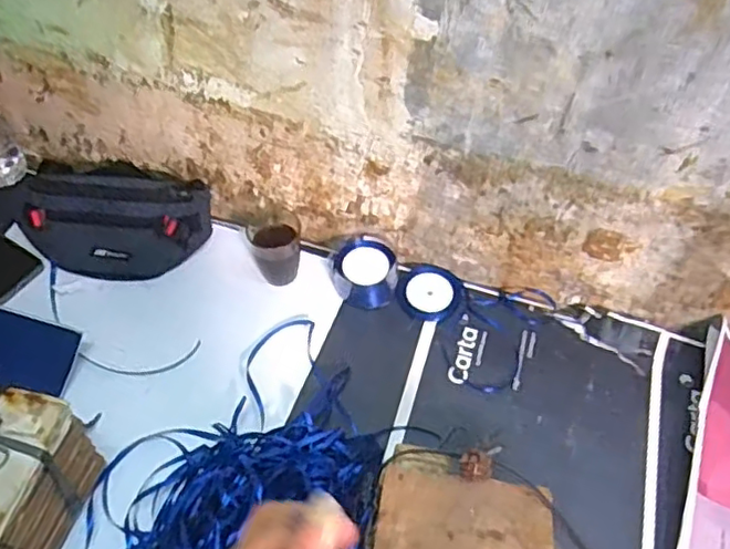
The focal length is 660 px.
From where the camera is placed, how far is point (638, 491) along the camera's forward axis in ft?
2.383

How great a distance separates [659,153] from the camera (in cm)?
66.2

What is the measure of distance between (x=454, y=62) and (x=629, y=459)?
1.580 feet

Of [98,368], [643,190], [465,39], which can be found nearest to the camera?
[465,39]

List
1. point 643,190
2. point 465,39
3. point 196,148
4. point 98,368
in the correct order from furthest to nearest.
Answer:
point 196,148 > point 98,368 > point 643,190 > point 465,39

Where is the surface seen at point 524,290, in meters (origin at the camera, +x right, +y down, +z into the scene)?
(0.213, 0.021, 0.878)

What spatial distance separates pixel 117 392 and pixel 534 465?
0.489m

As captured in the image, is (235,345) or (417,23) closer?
(417,23)

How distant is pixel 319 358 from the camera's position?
815mm

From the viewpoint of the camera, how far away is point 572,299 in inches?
34.32

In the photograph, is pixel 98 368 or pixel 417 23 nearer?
pixel 417 23

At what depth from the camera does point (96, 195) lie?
0.859 metres

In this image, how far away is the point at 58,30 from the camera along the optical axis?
2.614 ft

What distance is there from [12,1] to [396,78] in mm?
488

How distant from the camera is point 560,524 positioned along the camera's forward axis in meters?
0.702

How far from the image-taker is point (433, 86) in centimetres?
68.7

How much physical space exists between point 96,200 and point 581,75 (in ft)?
1.997

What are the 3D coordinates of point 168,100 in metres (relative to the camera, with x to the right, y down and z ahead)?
(-0.248, -0.220, 0.834)

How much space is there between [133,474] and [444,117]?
512mm

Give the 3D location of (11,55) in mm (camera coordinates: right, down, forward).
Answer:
(-467, -289, 873)

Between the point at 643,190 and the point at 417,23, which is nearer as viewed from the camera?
the point at 417,23

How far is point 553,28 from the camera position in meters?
0.597

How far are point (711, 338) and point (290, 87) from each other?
1.920 ft
